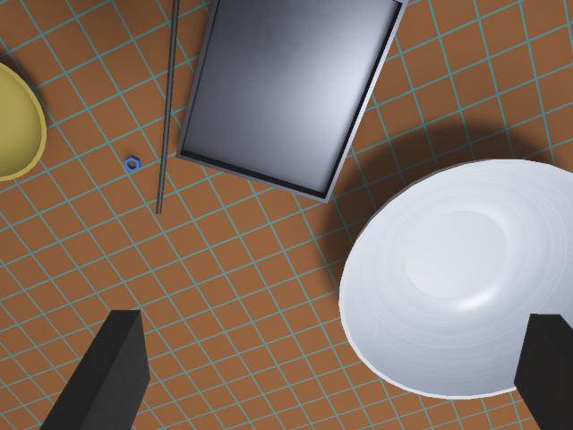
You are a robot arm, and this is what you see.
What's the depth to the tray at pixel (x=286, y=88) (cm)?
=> 31.7 cm
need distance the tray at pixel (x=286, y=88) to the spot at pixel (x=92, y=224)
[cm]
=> 17.7 cm
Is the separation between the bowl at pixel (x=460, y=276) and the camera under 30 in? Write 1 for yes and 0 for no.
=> 1
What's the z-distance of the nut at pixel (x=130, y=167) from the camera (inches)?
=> 13.4 in
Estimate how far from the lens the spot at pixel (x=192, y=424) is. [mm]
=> 450 mm
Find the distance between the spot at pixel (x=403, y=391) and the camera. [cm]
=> 43.4 cm
